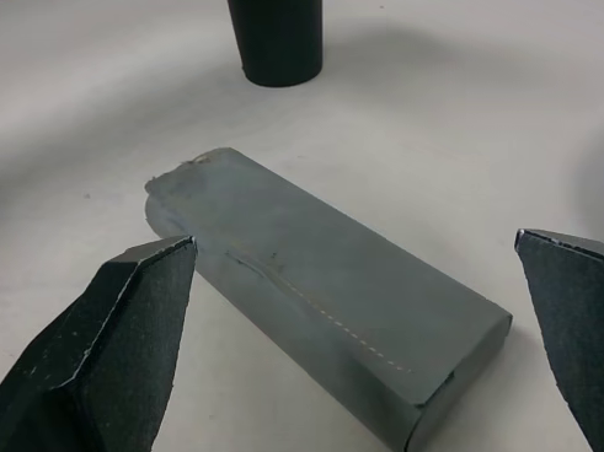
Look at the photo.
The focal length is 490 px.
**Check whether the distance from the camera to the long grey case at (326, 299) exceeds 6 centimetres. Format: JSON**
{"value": true}

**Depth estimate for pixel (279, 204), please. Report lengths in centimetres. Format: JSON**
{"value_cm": 19.2}

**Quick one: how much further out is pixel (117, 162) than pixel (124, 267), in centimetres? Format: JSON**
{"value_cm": 20.0}

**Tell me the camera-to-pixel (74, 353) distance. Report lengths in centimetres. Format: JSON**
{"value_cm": 6.3}

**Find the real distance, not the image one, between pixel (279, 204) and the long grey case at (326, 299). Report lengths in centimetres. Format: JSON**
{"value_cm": 5.1}

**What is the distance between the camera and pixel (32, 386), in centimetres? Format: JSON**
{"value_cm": 5.9}

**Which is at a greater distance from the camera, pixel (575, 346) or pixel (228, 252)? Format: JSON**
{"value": "pixel (228, 252)"}

